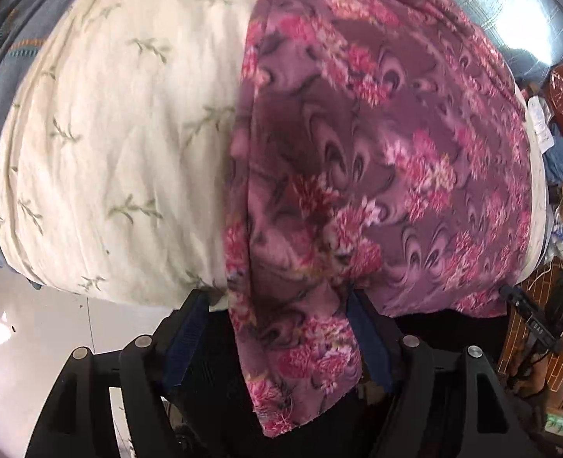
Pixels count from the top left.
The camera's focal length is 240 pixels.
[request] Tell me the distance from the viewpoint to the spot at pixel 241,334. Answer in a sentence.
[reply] The spot at pixel 241,334 sits about 10.5 cm away.
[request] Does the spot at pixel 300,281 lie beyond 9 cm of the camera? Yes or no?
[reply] Yes.
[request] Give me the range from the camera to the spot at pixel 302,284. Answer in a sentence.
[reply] That's 11.2 cm.
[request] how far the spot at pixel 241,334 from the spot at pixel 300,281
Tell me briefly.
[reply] Close to 3.8 cm.
